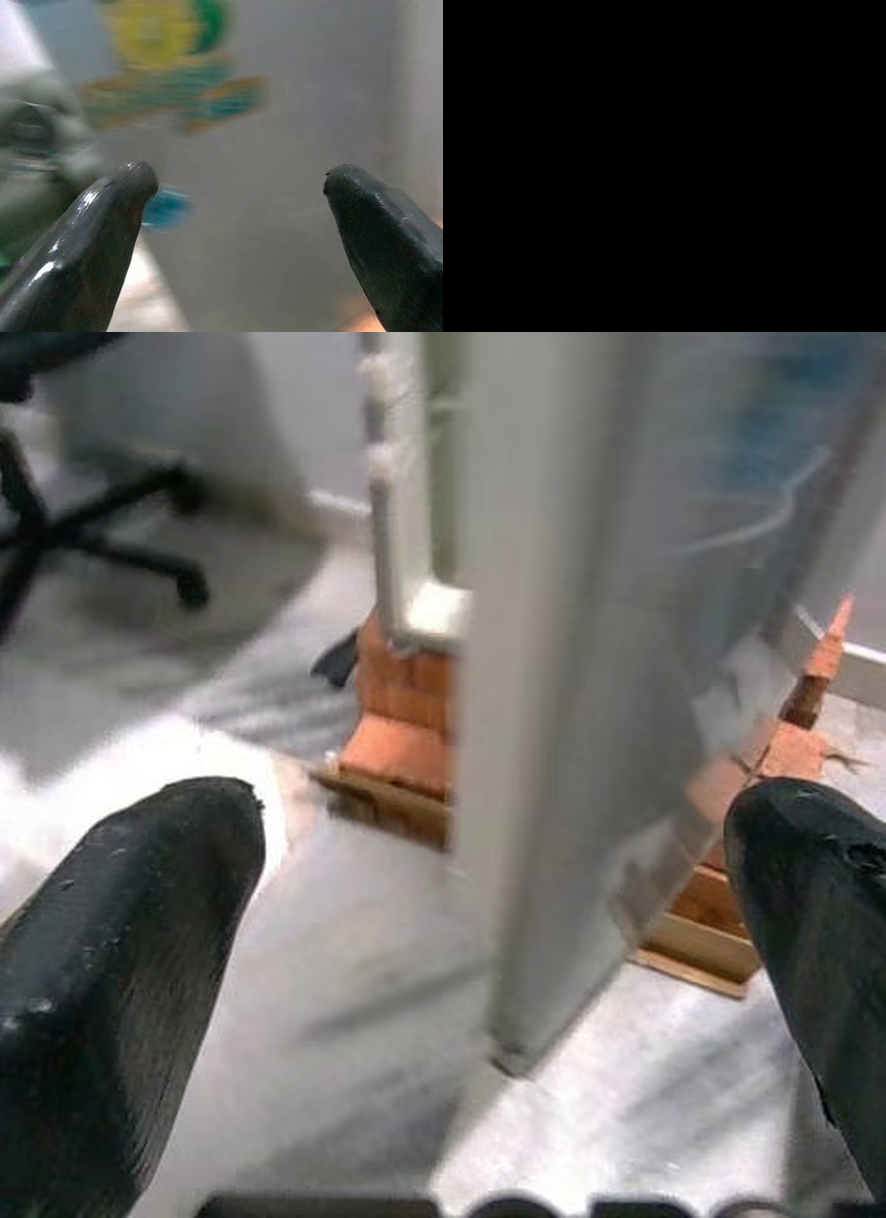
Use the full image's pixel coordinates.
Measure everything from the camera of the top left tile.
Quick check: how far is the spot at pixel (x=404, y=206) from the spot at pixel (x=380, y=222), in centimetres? Best guess: 0.7 centimetres.
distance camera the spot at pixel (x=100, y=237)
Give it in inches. Depth: 2.5 inches.
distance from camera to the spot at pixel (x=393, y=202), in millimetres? The spot at pixel (x=393, y=202) sits about 69 millimetres away.
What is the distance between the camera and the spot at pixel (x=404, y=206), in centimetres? 6.8 centimetres from the camera.
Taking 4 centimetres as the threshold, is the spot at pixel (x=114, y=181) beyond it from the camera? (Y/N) Y
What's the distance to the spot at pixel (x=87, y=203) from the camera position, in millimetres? I'd say 69 millimetres.
